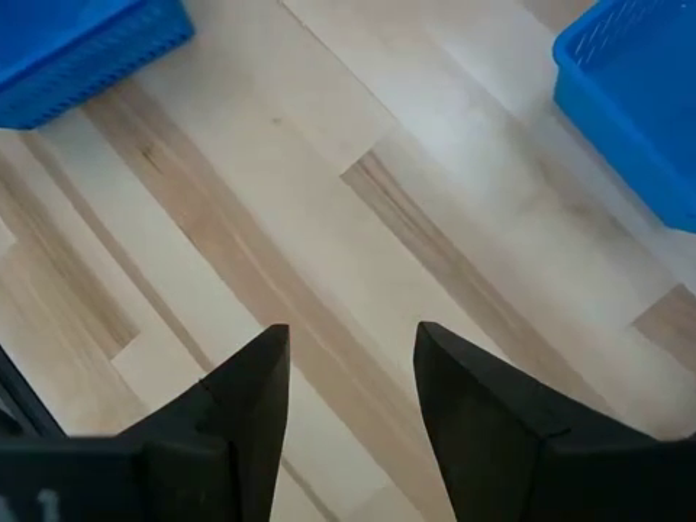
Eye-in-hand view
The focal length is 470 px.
Seen from the camera, the spot at (16, 216) lies at a depth of 29 centimetres.
The Euclidean distance from the spot at (180, 485) to the spot at (150, 395) measures 27 centimetres.
Along the camera's viewing axis, the spot at (180, 485) is 4 centimetres out.
The spot at (150, 395) has a depth from the camera of 28 centimetres.
Measured in 3D, the distance from the spot at (16, 216) to the spot at (667, 34) is 39 centimetres.
The picture puts the spot at (25, 179) at a depth of 29 centimetres.
In camera coordinates, the spot at (690, 205) has a depth of 19 centimetres.
